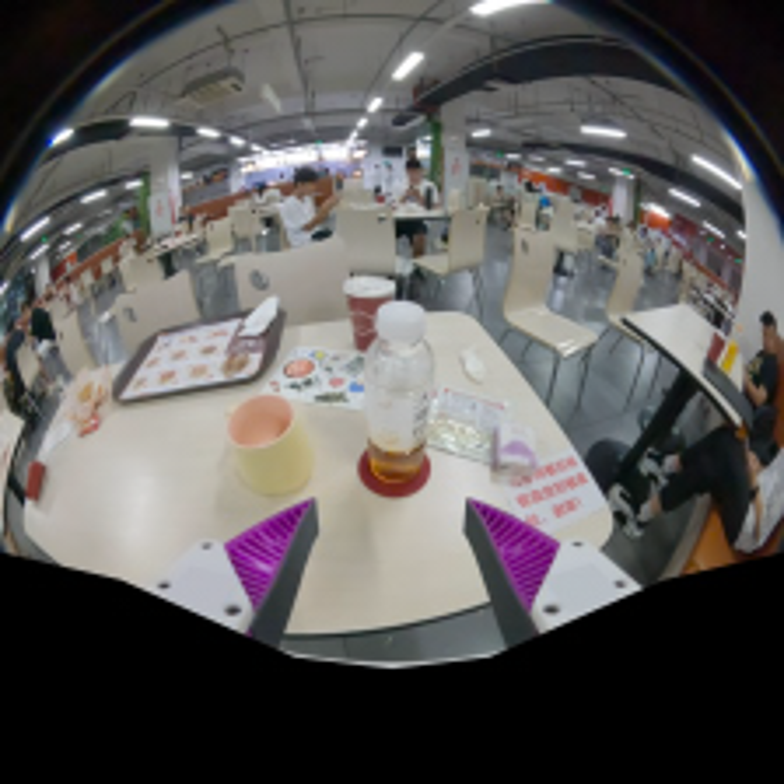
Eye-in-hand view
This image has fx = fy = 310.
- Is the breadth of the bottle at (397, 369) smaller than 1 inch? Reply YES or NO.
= NO.
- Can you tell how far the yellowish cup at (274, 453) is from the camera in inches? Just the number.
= 11.6
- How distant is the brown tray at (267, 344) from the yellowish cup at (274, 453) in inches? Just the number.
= 12.7
